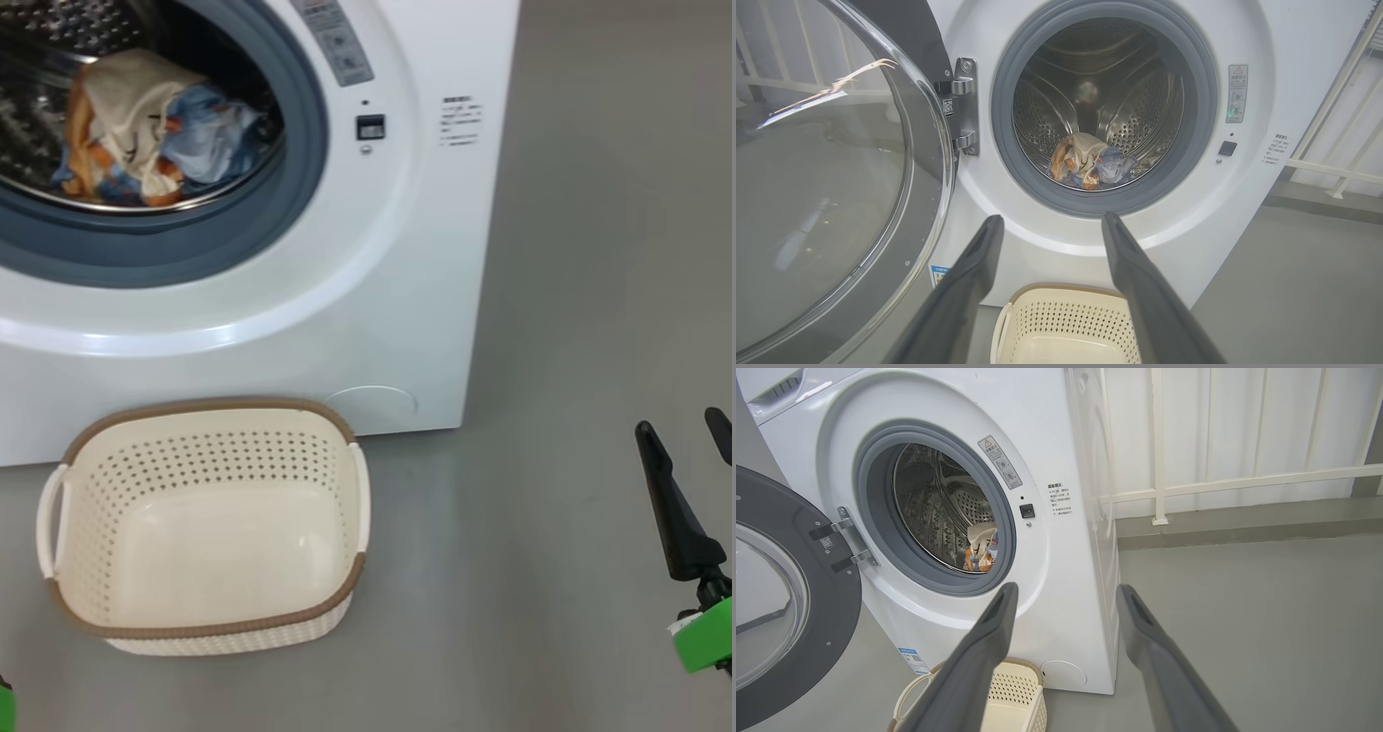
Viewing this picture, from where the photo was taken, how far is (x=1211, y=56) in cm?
30.6

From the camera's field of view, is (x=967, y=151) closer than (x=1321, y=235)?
Yes

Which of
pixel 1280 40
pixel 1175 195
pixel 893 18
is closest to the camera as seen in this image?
pixel 893 18

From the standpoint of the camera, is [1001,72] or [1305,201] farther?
[1305,201]

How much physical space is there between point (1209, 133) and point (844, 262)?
46.7 cm

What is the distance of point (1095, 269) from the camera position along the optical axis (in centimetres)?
47.3

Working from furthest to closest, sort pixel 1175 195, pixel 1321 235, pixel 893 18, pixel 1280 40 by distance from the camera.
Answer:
pixel 1321 235 → pixel 1175 195 → pixel 1280 40 → pixel 893 18

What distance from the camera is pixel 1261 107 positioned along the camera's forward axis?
0.33m

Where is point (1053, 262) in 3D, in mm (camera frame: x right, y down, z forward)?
(-10, 164, 468)

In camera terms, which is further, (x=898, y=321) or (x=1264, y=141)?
(x=898, y=321)

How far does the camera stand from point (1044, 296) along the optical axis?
0.48 meters

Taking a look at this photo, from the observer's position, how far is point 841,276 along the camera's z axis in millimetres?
230

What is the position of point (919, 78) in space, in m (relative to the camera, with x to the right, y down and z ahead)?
(-0.098, -0.068, 0.171)

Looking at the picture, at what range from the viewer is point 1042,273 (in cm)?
48.4

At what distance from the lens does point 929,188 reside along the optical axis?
23.7cm

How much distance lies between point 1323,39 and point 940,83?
1.497 feet

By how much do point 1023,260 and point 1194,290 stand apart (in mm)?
353

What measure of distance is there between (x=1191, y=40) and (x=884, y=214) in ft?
1.33

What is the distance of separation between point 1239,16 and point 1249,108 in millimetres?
123

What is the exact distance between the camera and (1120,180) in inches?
19.40

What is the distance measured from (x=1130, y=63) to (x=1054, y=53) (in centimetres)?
18.0

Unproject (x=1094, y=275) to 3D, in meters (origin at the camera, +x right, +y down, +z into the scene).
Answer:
(0.068, 0.195, 0.480)

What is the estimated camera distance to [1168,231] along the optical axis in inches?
17.32
